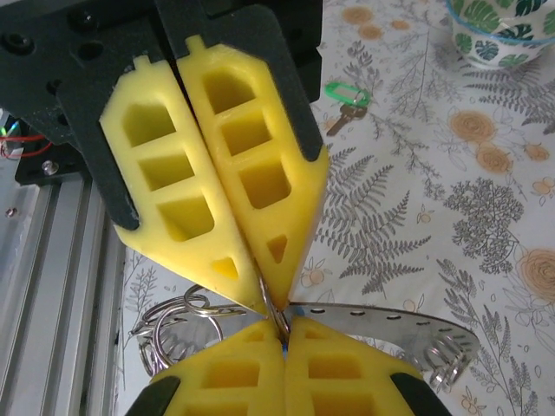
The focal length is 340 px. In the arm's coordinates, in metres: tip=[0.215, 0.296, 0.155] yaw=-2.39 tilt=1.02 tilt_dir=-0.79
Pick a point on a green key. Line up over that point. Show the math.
Green key: at (347, 94)
Where the gripper would land: (293, 387)
Error right in the image ≈ 0.065 m
Error up in the image ≈ 0.268 m
Image right, in the arm's axes = (cos(yaw), sin(yaw)) = (cos(-2.39), sin(-2.39)) = (-0.731, -0.683)
Image up, in the arm's axes = (-sin(yaw), cos(yaw)) = (0.683, -0.731)
Move = error right · image right + error up · image up = 0.065 · (-0.731, -0.683) + 0.268 · (0.683, -0.731) = (0.136, -0.240) m
Goal = tip + move = (0.215, 0.296) + (0.136, -0.240) = (0.351, 0.056) m
Length of the move = √(0.136² + (-0.240)²) = 0.276 m
Lined up before moving (within 0.02 m)? 0.276 ≥ 0.02, so no
